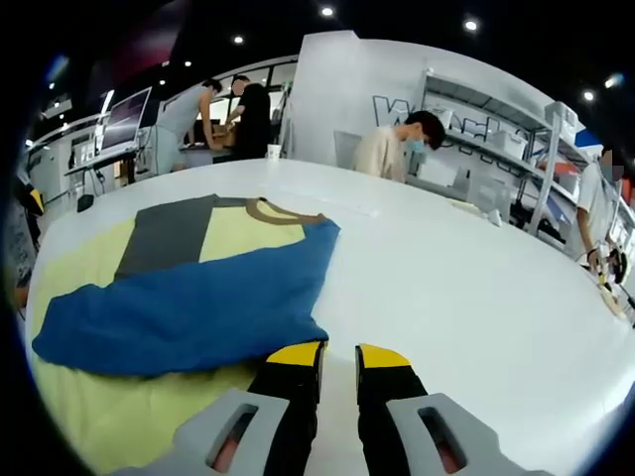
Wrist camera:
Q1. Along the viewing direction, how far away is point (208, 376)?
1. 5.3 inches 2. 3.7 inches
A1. 2.

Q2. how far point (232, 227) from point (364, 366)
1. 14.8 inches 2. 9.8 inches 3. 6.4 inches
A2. 2.

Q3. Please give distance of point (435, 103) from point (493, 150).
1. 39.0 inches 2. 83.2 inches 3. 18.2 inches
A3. 1.

